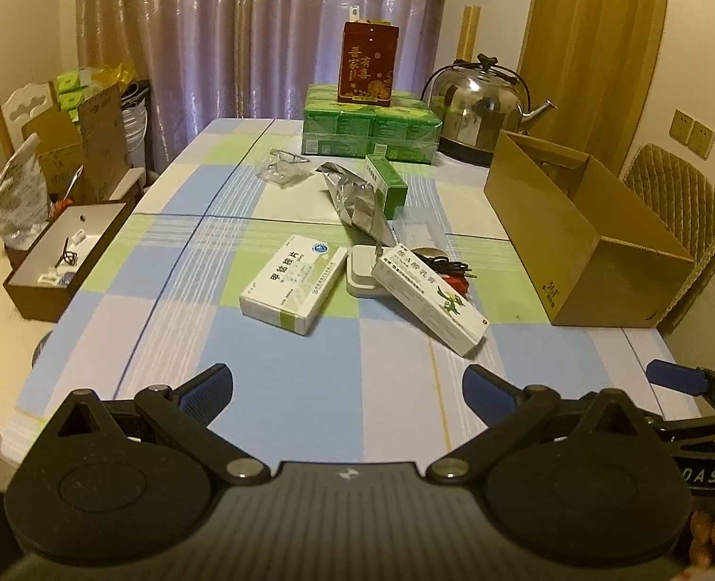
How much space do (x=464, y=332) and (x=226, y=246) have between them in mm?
303

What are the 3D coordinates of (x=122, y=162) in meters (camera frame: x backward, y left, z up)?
(-1.142, 0.969, 0.524)

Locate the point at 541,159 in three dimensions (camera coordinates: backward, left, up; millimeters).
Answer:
(-558, -345, 241)

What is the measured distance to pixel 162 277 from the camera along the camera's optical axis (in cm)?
37.1

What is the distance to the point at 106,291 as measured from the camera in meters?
0.341

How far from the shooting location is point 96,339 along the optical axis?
0.954ft

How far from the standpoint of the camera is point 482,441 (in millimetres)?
70

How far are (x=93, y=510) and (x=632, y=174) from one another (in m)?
1.227

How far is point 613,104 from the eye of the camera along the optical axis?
741mm

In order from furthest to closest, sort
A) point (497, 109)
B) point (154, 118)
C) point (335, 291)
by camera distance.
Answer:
point (154, 118), point (497, 109), point (335, 291)

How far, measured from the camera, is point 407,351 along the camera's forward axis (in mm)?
336

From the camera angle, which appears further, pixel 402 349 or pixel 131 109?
pixel 131 109

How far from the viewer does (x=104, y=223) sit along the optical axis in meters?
0.780

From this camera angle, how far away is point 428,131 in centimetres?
61.9

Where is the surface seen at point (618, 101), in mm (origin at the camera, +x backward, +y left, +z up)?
(-732, -804, 567)

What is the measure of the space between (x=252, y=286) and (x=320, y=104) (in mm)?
443

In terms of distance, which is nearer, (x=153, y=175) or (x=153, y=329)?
(x=153, y=329)

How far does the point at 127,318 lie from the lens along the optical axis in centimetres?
31.8

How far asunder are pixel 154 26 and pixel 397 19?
1.133 metres

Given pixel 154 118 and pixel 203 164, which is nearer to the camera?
pixel 203 164

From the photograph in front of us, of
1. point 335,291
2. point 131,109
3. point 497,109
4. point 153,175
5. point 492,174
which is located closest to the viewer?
point 335,291

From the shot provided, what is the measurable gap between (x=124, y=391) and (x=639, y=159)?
4.173 feet

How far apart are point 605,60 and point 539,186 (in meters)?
0.733
